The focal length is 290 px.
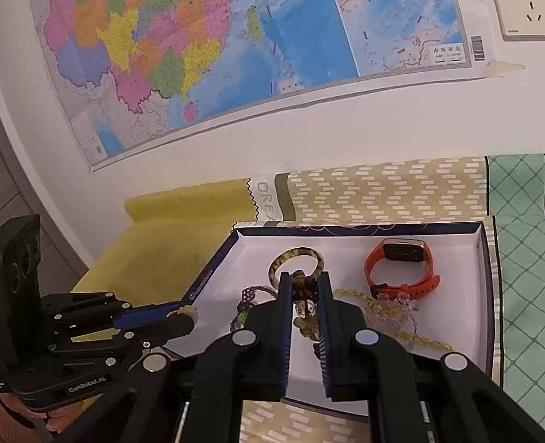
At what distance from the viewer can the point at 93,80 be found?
50.1cm

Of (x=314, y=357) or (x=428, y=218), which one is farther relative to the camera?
(x=428, y=218)

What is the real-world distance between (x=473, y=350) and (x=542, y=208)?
0.736ft

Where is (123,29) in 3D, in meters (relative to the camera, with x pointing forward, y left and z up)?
(0.384, 0.277, 0.333)

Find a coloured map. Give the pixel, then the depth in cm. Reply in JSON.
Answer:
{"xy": [224, 31], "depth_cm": 32.8}

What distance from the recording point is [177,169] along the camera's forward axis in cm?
55.3

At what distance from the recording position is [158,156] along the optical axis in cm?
55.6

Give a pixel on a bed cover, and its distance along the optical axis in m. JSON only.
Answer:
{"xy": [536, 306], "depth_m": 0.156}

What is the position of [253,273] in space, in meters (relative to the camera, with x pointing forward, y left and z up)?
(0.346, 0.024, -0.062)

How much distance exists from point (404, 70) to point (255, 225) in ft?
0.878

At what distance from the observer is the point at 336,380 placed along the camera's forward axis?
0.063 m

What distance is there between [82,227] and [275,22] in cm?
125.9

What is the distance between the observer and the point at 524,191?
25.1 centimetres

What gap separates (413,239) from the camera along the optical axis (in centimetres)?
25.2

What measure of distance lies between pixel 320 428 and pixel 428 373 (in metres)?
0.162

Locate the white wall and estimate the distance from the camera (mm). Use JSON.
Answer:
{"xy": [347, 126], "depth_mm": 348}

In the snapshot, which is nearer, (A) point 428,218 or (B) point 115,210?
(A) point 428,218

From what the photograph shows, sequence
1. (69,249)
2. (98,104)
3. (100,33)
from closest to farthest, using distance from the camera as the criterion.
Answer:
(100,33)
(98,104)
(69,249)

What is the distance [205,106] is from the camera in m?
0.425

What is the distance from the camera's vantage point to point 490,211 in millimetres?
285
